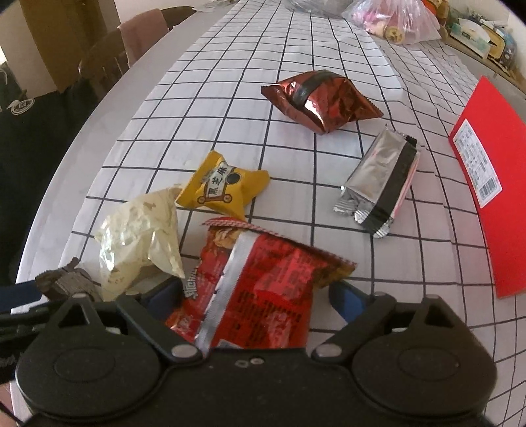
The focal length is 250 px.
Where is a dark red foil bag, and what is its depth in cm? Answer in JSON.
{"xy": [322, 100], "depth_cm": 18.7}
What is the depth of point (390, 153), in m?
0.186
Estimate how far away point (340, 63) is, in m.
0.305
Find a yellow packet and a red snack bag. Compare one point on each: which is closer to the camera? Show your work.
Yellow packet: at (222, 187), depth ≈ 17.1 cm
Red snack bag: at (254, 280), depth ≈ 11.8 cm
Compare the depths: 11.8 < 17.1
Answer: red snack bag
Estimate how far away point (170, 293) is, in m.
0.113
